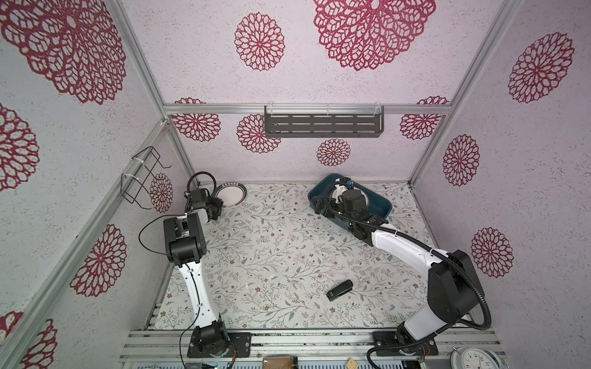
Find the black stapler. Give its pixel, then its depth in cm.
(348, 284), 84.8 cm
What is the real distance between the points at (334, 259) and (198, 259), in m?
0.546
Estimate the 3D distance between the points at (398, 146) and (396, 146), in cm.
1.0
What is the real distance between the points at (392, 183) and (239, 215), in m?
0.837
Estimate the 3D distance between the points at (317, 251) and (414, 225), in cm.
48.2
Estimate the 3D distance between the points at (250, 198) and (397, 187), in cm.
78.8
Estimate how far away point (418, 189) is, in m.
1.259
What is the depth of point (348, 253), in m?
0.975
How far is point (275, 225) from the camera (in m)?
1.068
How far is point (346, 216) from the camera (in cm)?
72.2
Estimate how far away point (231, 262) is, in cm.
94.8
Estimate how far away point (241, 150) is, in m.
1.134
